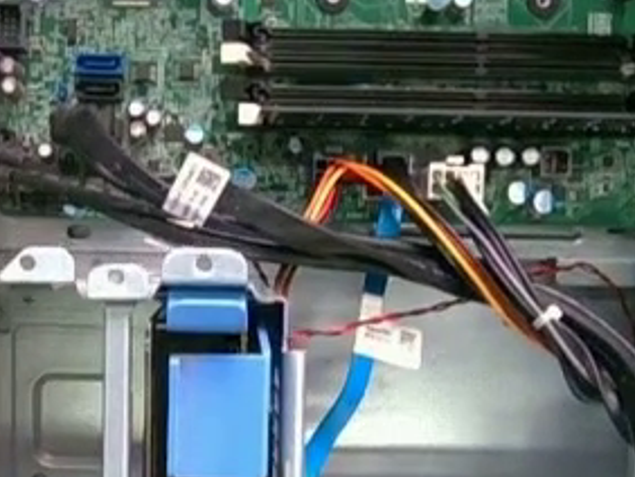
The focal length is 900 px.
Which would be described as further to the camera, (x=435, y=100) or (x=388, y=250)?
(x=435, y=100)

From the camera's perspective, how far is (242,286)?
18.2 centimetres

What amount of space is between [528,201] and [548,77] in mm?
43

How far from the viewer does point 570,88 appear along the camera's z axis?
0.332m

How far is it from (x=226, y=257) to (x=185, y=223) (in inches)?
3.26

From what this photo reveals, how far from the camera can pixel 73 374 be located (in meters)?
0.327

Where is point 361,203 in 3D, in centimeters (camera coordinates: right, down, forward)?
(1.5, -1.2, 32.3)

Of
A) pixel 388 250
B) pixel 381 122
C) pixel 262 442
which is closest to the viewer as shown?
pixel 262 442

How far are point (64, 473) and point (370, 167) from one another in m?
0.161

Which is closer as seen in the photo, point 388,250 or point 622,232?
point 388,250

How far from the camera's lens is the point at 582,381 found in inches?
10.88

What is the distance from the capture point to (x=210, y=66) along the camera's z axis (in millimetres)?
320

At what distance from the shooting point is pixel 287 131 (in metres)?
0.321

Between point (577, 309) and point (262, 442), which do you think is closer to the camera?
point (262, 442)

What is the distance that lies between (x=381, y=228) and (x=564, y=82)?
0.093 metres

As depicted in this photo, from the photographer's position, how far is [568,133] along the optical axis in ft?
1.090

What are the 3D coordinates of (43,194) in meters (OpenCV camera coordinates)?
(-0.095, -0.015, 0.305)

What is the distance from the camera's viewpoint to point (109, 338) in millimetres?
182

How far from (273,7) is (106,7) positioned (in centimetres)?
5.9

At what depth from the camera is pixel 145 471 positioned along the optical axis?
0.185 m

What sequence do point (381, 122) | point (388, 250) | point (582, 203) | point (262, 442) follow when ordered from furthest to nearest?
point (582, 203) > point (381, 122) > point (388, 250) > point (262, 442)

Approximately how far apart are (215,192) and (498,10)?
14.2 centimetres

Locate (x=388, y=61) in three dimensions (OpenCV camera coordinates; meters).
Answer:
(0.023, -0.060, 0.319)
